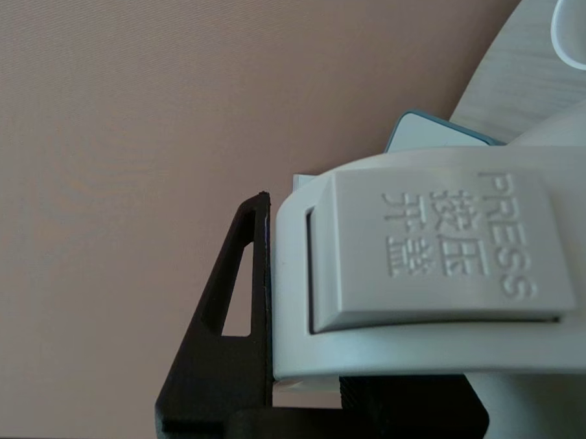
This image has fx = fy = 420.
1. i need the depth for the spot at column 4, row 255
about 357 millimeters
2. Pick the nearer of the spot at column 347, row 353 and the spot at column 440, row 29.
the spot at column 347, row 353
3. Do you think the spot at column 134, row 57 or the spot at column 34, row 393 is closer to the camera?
the spot at column 134, row 57
